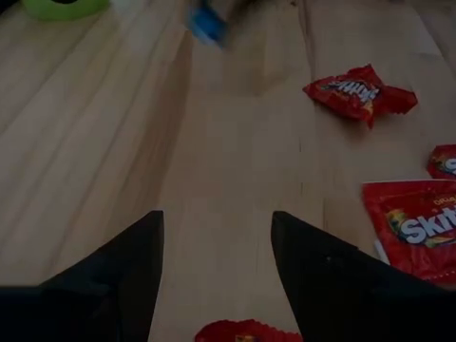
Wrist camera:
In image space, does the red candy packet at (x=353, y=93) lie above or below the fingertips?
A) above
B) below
A
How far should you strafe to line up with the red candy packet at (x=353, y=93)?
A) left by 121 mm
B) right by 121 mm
B
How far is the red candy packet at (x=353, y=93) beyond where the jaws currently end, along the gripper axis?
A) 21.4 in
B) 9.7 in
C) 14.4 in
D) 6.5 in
D
